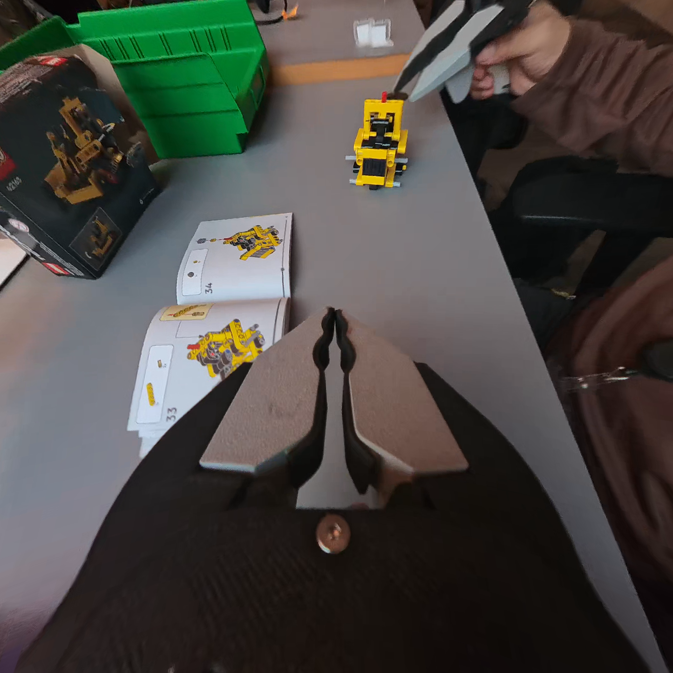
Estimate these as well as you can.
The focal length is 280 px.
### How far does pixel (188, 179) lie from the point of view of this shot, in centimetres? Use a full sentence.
Seen from the camera, pixel (188, 179) lies at a depth of 35.4cm.

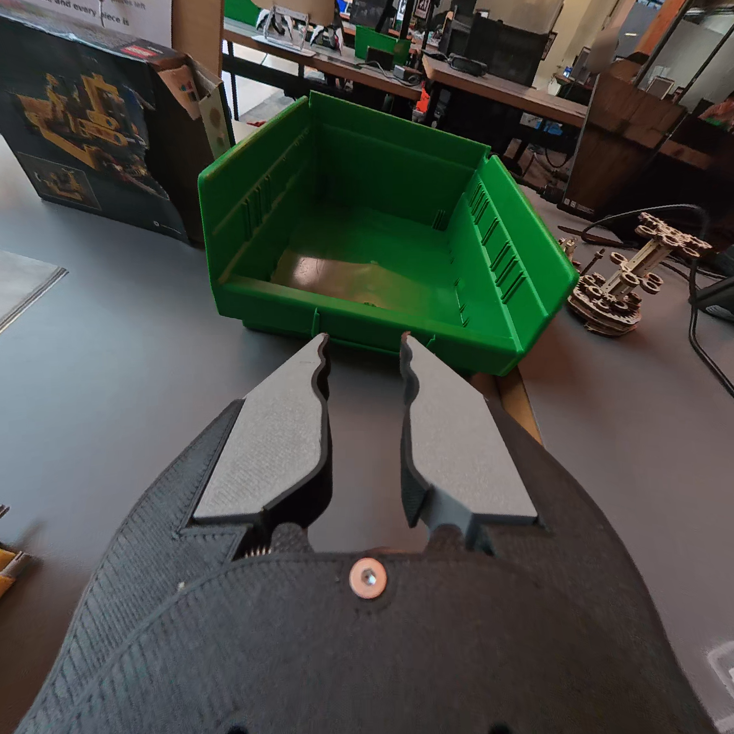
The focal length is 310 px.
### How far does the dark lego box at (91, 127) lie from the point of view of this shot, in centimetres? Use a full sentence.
Seen from the camera, the dark lego box at (91, 127) lies at a depth of 22.1cm.

